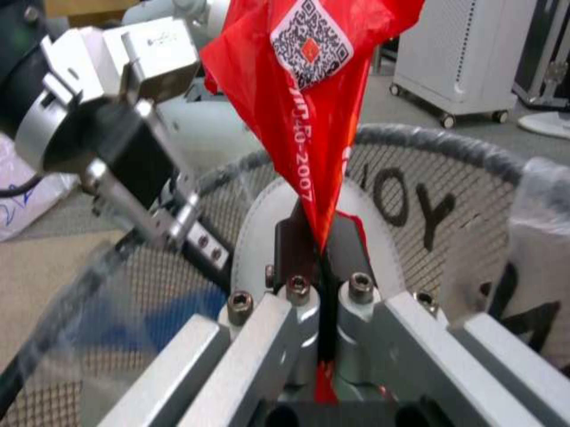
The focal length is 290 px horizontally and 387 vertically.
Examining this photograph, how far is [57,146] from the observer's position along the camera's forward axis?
137mm

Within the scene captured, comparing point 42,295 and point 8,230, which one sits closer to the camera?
point 42,295

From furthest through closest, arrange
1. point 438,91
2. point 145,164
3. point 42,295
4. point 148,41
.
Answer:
1. point 438,91
2. point 42,295
3. point 148,41
4. point 145,164

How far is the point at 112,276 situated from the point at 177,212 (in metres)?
0.046

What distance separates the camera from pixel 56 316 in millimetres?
137

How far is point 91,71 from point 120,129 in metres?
0.032

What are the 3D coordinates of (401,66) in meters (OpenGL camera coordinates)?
(0.637, 0.618, -1.605)

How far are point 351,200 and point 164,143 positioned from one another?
0.111 meters

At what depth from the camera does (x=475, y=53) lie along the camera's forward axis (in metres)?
1.182

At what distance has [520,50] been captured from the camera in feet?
3.980

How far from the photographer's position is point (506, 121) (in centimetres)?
134.4

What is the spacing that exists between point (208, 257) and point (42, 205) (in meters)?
0.964

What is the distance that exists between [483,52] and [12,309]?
1631mm

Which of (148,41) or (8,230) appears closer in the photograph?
(148,41)

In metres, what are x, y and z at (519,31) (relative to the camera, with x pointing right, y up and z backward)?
(0.950, 0.560, -1.182)

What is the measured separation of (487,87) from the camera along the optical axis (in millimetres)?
1243

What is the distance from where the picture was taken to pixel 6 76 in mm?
129

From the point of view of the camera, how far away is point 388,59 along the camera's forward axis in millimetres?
2371

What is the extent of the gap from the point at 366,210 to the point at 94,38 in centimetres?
16.9

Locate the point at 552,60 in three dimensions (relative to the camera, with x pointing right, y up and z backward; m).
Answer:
(1.249, 0.545, -1.368)

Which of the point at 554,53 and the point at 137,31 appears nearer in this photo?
the point at 137,31

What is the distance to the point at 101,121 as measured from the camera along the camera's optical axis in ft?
0.475

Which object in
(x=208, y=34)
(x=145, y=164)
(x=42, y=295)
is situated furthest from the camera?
(x=208, y=34)
